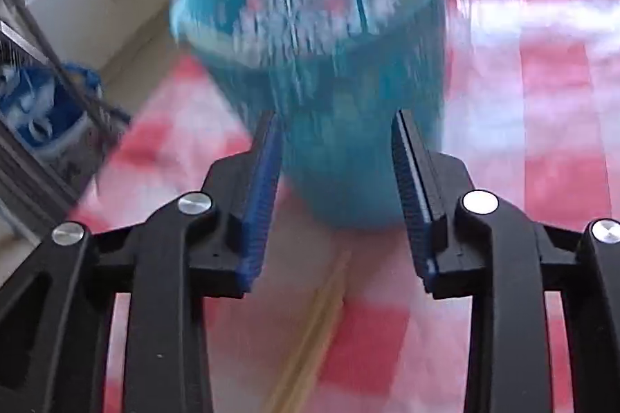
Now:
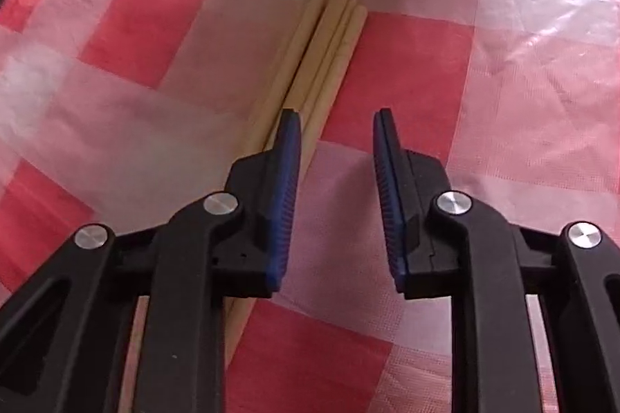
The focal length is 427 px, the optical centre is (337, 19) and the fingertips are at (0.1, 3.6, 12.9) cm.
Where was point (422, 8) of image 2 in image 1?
[379, 294]
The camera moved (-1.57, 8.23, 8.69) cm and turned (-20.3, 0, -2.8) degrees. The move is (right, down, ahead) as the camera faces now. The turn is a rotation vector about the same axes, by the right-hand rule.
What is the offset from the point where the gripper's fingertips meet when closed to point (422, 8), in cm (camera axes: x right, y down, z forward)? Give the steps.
In image 1: (379, 294)
Lens distortion: too large to triangulate
Estimated depth ≈ 16.0 cm
Right of the camera = (x − centre x) × depth / focal length = (422 − 337) × 16.0 / 427 = 3.2 cm
Down from the camera = (y − centre y) × depth / focal length = (8 − 19) × 16.0 / 427 = -0.4 cm
From the fingertips = (right, down, depth) − fingertips = (3.2, -0.4, 16.0) − (0.1, 3.6, 12.9) = (3.1, -4.0, 3.1) cm
Between the fingers? no
